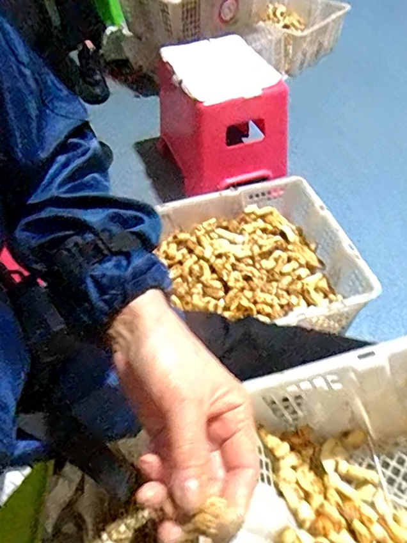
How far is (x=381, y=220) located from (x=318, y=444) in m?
0.759

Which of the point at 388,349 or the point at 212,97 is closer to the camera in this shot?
the point at 388,349

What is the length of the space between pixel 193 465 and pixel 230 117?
86.2 centimetres

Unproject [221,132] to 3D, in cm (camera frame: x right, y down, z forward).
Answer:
(4.1, -31.1, 96.5)

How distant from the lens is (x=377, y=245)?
3.392 feet

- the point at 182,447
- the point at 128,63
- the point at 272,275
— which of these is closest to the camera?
the point at 182,447

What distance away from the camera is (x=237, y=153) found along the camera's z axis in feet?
3.354

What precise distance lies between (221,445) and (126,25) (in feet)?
4.950

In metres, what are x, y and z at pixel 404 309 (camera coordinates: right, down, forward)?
(0.423, 0.080, 0.908)

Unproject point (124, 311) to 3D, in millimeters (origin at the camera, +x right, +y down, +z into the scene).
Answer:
(-52, 26, 285)

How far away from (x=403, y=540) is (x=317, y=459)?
11.3 centimetres

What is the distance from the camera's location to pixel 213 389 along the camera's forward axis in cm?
25.5

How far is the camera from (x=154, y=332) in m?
0.269

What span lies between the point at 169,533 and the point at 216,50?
3.444ft

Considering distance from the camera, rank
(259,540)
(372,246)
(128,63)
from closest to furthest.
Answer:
(259,540)
(372,246)
(128,63)

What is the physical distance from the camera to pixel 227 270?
33.99 inches

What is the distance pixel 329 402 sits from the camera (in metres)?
0.486

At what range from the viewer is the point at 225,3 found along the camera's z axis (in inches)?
50.47

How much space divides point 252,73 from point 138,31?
0.640m

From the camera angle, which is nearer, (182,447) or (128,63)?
(182,447)

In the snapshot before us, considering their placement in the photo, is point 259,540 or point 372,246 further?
point 372,246

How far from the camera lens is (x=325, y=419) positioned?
50.6 cm

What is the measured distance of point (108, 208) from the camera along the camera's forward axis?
32.5cm
